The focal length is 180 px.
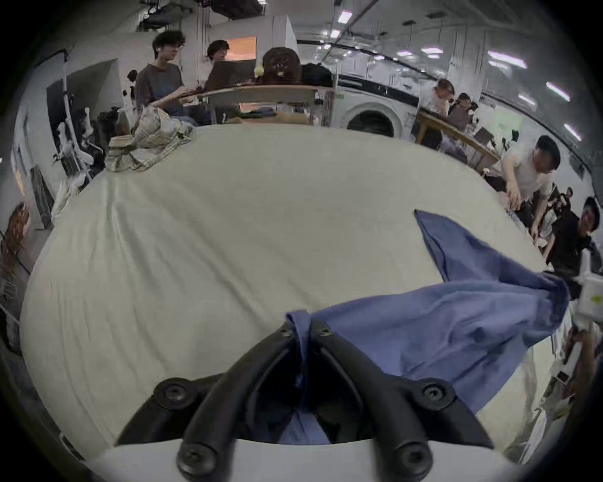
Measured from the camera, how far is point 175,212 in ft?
0.80

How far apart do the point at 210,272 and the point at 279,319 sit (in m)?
0.10

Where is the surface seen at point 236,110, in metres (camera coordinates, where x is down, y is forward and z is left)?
(-1.252, 1.330, 0.622)

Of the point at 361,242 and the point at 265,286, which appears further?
the point at 361,242

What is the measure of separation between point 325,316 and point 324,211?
16.2 centimetres

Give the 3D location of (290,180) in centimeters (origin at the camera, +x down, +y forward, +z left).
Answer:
(-11.3, 32.1, 2.1)

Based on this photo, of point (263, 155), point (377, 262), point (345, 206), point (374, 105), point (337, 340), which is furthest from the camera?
point (374, 105)

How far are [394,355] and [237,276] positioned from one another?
183 mm

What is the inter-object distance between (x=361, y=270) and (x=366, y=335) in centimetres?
8.2

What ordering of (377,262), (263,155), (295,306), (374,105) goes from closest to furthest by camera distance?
(295,306) < (377,262) < (263,155) < (374,105)

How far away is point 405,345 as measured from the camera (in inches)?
5.46

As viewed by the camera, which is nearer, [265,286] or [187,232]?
[265,286]

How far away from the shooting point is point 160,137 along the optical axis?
372 mm

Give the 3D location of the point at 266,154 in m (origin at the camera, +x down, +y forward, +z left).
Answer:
(-0.211, 0.397, 0.085)

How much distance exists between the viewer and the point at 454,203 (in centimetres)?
35.0

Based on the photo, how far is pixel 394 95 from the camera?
0.78 meters

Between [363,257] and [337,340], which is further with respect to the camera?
[363,257]

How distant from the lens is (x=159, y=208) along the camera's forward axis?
24.8cm

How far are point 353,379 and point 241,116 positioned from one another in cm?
183.4

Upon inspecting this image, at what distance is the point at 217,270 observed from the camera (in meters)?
0.19

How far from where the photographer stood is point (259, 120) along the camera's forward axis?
121.2 centimetres

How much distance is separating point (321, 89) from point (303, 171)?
2.889 feet

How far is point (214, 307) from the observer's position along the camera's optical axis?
0.16 metres
